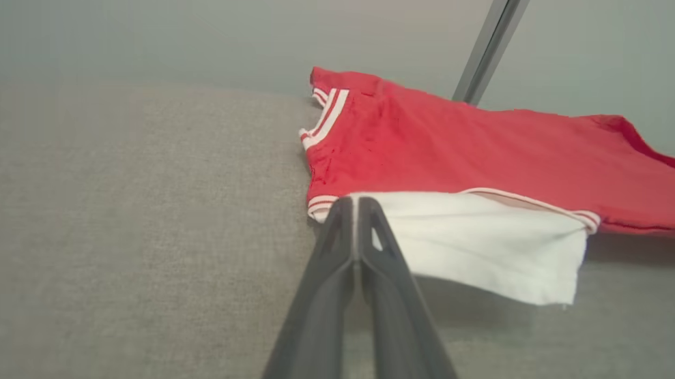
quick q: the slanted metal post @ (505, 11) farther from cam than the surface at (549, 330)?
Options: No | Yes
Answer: Yes
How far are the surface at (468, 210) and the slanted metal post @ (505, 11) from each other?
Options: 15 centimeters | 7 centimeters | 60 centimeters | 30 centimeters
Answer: 60 centimeters
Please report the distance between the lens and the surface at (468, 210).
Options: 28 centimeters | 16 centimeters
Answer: 16 centimeters
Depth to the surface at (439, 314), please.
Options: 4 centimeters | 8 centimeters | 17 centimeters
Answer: 17 centimeters
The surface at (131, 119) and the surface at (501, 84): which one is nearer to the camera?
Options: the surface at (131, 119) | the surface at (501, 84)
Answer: the surface at (131, 119)
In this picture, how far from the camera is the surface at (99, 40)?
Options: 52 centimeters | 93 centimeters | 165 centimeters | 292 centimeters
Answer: 52 centimeters
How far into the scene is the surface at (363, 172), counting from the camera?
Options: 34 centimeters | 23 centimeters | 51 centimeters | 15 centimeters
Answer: 23 centimeters
